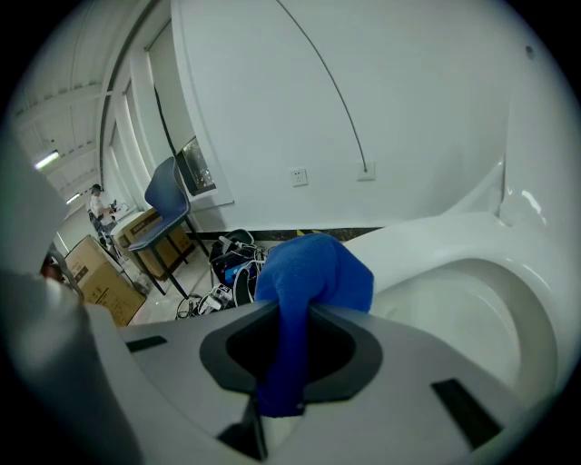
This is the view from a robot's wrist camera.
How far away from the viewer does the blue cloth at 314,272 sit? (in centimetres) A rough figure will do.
10
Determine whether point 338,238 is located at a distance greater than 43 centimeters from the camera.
yes
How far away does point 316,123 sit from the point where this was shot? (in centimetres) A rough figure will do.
52
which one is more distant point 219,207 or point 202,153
point 219,207
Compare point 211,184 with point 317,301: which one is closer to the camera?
point 317,301
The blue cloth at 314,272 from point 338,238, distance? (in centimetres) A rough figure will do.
76
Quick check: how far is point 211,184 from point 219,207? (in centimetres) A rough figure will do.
58
